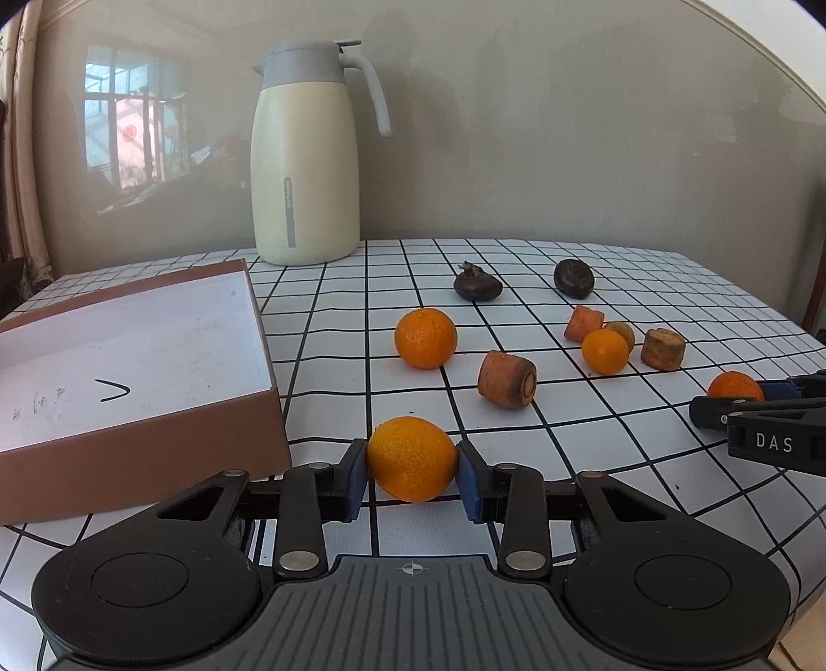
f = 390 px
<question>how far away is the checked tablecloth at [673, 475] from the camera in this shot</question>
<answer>It's 161 mm away.</answer>
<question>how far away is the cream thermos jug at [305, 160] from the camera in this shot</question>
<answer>It's 372 mm away.</answer>
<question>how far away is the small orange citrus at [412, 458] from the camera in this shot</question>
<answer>It's 130 mm away.</answer>
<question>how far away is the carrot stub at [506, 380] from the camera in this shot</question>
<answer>It's 200 mm away.</answer>
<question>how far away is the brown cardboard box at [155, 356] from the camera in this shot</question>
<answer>It's 247 mm away.</answer>
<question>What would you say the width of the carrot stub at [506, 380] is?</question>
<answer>It measures about 33 mm.</answer>
